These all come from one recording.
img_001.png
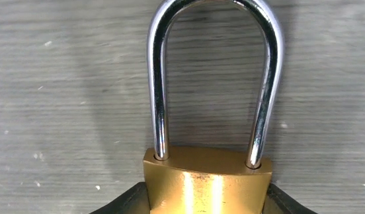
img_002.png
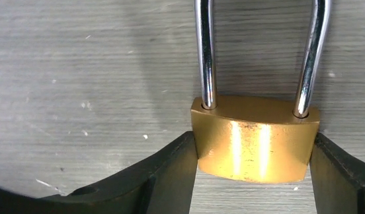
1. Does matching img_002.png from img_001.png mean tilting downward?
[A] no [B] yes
[B] yes
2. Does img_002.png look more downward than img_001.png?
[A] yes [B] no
[A] yes
